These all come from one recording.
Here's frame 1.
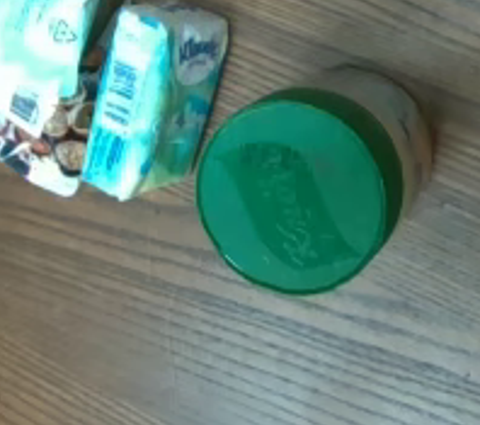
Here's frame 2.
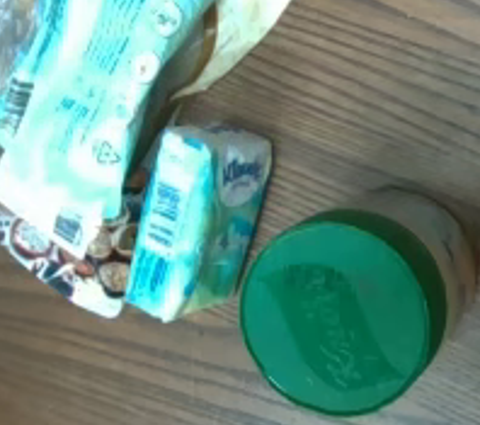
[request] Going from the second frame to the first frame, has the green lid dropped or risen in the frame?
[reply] risen
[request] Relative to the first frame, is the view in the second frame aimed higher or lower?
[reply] higher
